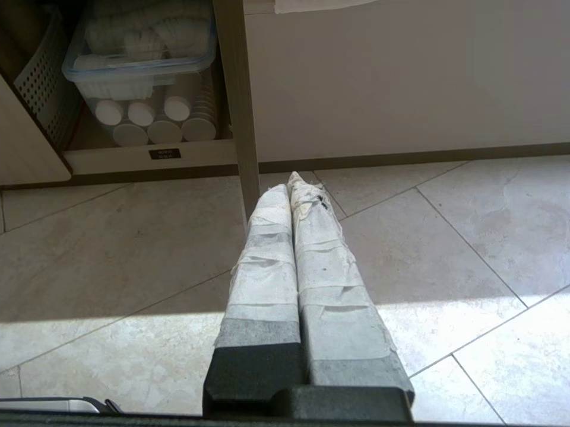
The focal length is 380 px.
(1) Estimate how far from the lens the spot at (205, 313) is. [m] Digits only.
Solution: 0.748
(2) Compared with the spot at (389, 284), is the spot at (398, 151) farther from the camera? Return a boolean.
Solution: True
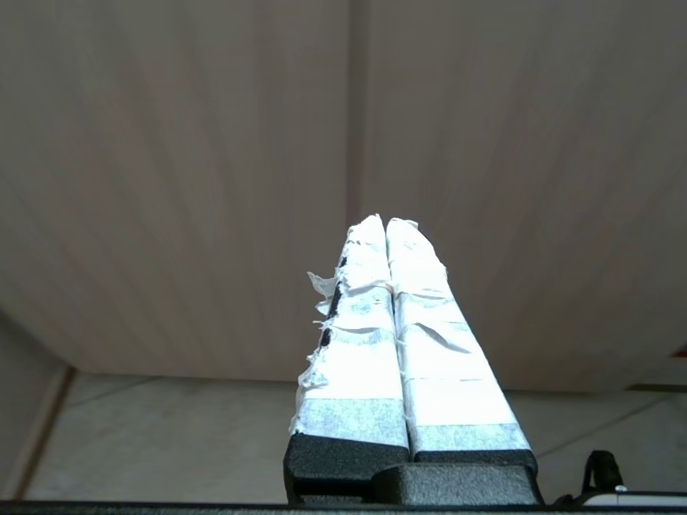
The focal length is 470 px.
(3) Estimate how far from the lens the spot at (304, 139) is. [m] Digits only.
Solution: 0.335
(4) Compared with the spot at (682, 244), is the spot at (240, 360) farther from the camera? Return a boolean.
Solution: True
